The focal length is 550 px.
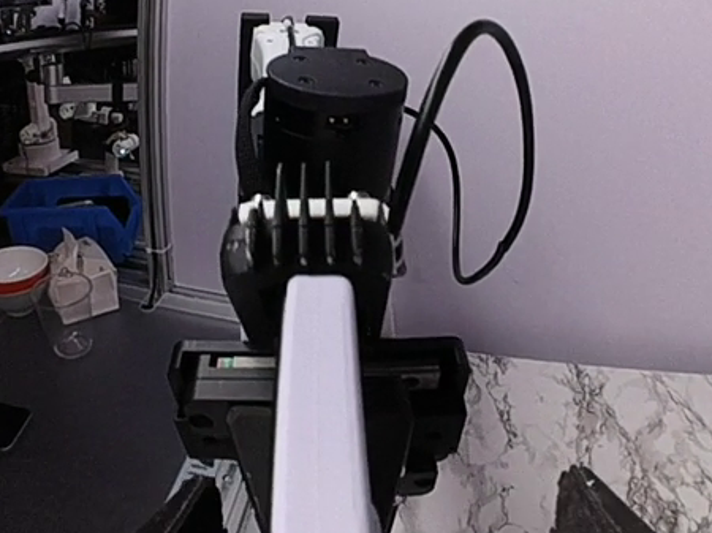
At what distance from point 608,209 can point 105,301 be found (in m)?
0.74

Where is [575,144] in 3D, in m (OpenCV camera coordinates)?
(0.291, -0.160, 0.672)

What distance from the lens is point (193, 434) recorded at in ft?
0.57

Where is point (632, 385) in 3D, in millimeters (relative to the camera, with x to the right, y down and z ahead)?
(404, 181, 723)

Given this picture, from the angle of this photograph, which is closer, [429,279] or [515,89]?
[515,89]

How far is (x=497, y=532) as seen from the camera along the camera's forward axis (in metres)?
0.50

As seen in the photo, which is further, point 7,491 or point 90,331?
point 90,331

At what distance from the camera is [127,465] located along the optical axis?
533 millimetres

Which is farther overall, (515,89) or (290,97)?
(515,89)

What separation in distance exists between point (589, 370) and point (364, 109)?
0.69 metres

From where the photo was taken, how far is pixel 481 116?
2.201 ft

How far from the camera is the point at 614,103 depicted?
25.14 inches

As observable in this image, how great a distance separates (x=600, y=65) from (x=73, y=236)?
32.95 inches

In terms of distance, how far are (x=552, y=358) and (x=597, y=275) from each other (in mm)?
151

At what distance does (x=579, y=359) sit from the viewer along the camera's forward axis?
808 mm

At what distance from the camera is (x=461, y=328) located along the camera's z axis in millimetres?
805

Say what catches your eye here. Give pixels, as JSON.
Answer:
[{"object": "phone case", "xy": [321, 456]}]

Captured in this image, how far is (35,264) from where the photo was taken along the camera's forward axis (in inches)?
27.81
